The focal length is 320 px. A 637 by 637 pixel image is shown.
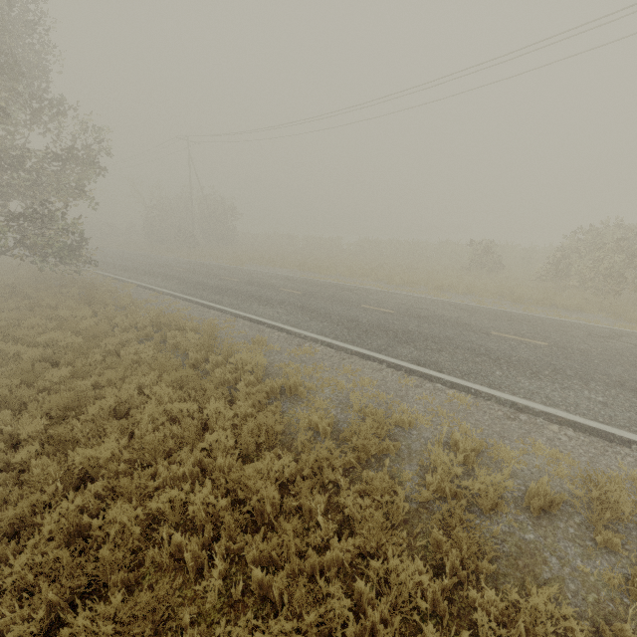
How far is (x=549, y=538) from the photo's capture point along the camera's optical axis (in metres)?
4.10

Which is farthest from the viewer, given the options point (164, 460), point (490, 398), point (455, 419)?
point (490, 398)

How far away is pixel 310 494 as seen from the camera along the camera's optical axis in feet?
14.9

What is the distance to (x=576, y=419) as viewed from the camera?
20.3ft

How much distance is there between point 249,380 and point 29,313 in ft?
38.5

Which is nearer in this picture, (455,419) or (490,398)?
(455,419)

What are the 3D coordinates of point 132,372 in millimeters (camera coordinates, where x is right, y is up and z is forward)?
(-4949, -1446, 8492)

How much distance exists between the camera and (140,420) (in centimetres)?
608

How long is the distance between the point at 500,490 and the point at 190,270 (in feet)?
71.3

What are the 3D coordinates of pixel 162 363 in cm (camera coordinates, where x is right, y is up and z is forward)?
(-397, -116, 812)

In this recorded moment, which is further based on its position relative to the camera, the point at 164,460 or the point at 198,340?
the point at 198,340

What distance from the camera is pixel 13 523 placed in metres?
4.40

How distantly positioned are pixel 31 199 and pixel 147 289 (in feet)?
21.6

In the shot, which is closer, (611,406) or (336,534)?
(336,534)

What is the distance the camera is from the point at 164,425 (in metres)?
6.27

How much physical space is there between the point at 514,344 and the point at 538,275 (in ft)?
37.8

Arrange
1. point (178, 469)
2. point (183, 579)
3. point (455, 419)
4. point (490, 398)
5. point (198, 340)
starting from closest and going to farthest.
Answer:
1. point (183, 579)
2. point (178, 469)
3. point (455, 419)
4. point (490, 398)
5. point (198, 340)

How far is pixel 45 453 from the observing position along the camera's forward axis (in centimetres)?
576

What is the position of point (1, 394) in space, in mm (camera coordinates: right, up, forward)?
(-6738, -1618, 6770)

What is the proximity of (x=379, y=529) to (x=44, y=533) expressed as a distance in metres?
3.98
